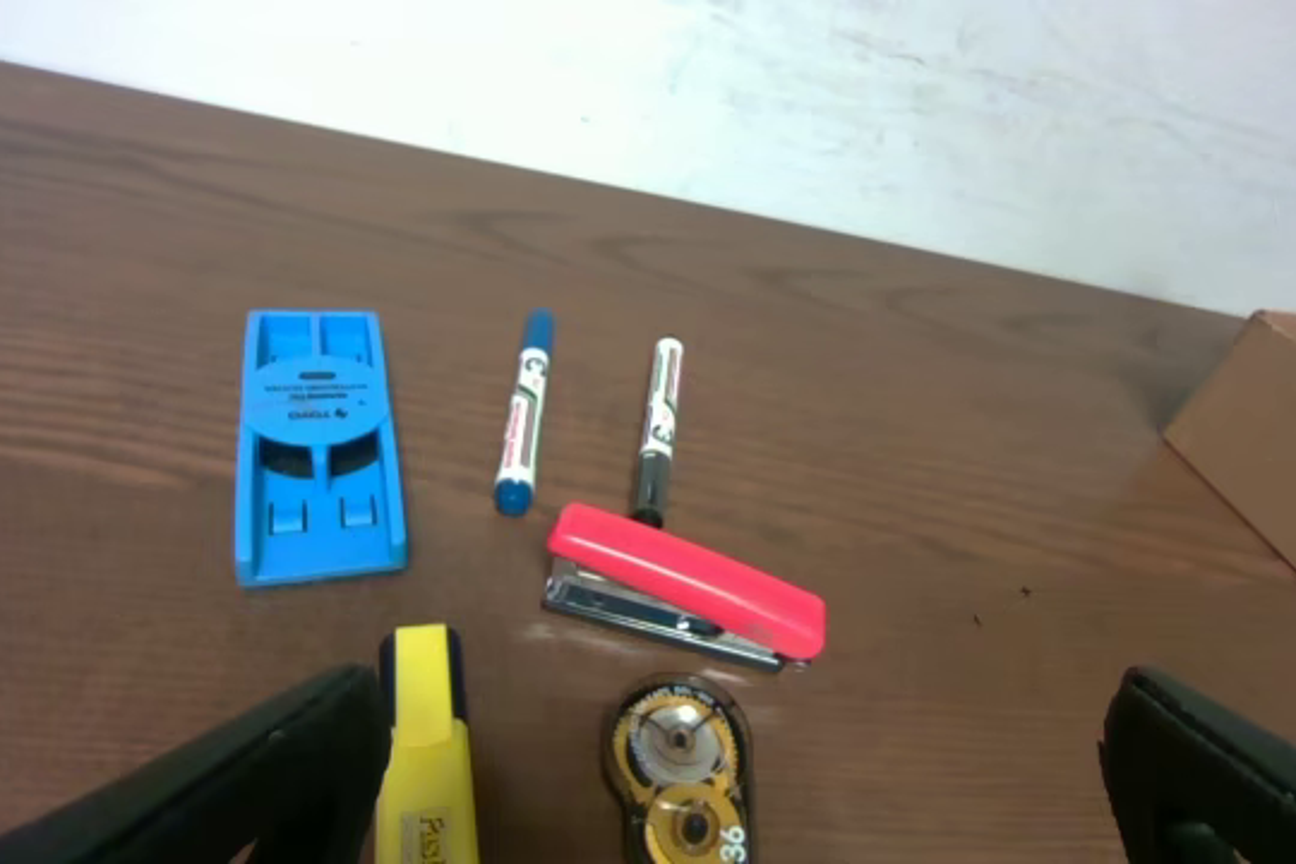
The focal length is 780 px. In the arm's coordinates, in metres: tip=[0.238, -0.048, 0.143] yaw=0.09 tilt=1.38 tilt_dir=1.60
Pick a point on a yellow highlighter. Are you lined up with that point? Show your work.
Yellow highlighter: at (428, 826)
Where the gripper would land if it went straight down: below the image
Error right in the image ~ -0.044 m
Error up in the image ~ 0.044 m
Image right, in the arm's axes = (cos(yaw), sin(yaw)) = (cos(0.09), sin(0.09)) = (0.996, 0.090)
Image up, in the arm's axes = (-sin(yaw), cos(yaw)) = (-0.090, 0.996)
Move = error right * image right + error up * image up = -0.044 * (0.996, 0.090) + 0.044 * (-0.090, 0.996) = (-0.048, 0.040) m
Target = tip + move = (0.238, -0.048) + (-0.048, 0.040) = (0.190, -0.008) m
Length of the move = sqrt((-0.048)**2 + 0.040**2) = 0.062 m
Lined up (within 0.02 m)? 0.062 >= 0.02, so no
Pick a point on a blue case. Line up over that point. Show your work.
Blue case: at (315, 483)
Where the gripper would land if it went straight down: below the image
Error right in the image ~ -0.121 m
Error up in the image ~ 0.160 m
Image right, in the arm's axes = (cos(yaw), sin(yaw)) = (cos(0.09), sin(0.09)) = (0.996, 0.090)
Image up, in the arm's axes = (-sin(yaw), cos(yaw)) = (-0.090, 0.996)
Move = error right * image right + error up * image up = -0.121 * (0.996, 0.090) + 0.160 * (-0.090, 0.996) = (-0.135, 0.148) m
Target = tip + move = (0.238, -0.048) + (-0.135, 0.148) = (0.103, 0.100) m
Length of the move = sqrt((-0.135)**2 + 0.148**2) = 0.200 m
Already lined up (within 0.02 m)? 0.200 >= 0.02, so no
